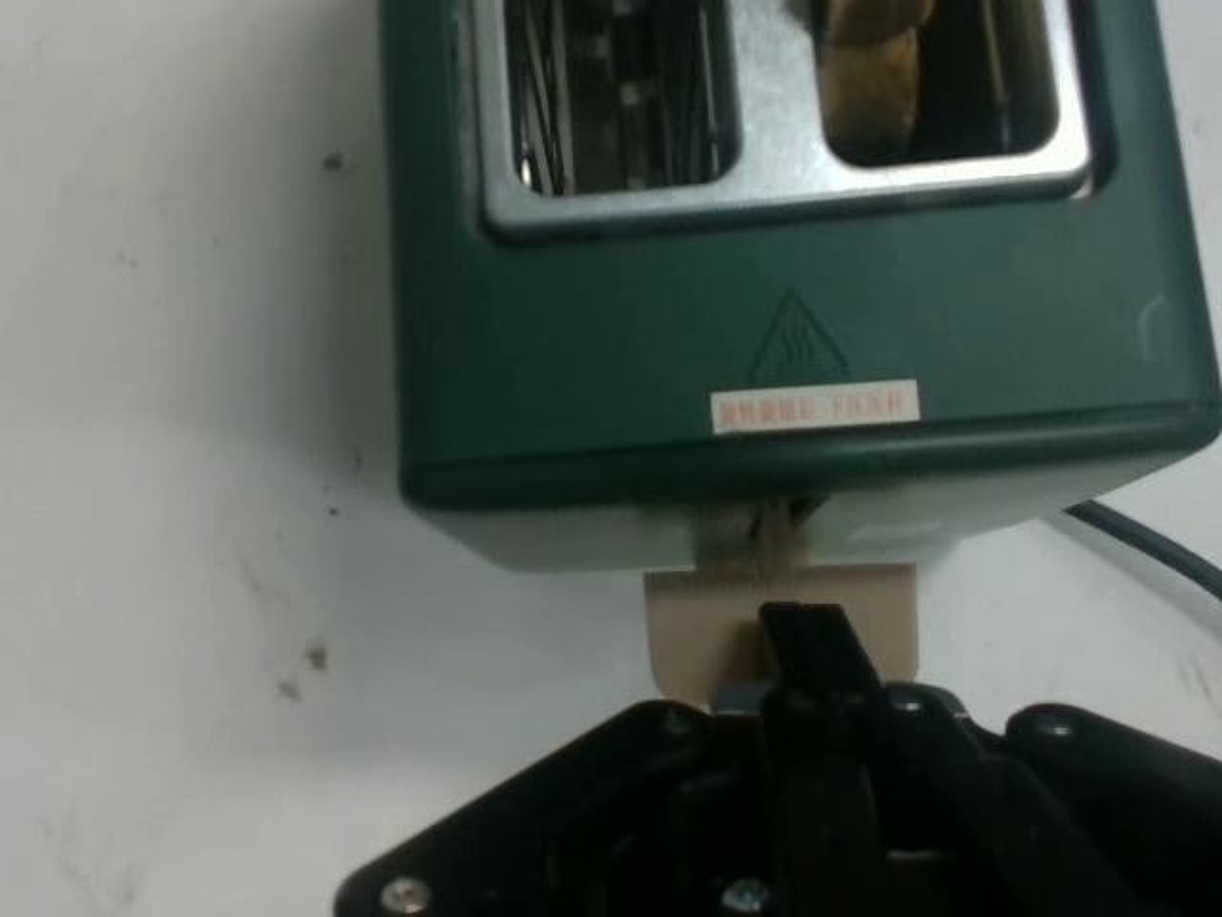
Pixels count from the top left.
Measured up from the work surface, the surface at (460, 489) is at 154 mm.
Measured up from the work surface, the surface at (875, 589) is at 109 mm.
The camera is 328 mm above the work surface.
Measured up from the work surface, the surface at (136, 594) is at 0 mm.
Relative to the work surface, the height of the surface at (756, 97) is 157 mm.
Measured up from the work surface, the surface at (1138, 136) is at 159 mm.
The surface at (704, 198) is 158 mm above the work surface.
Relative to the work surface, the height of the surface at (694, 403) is 158 mm.
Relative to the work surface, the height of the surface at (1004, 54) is 150 mm.
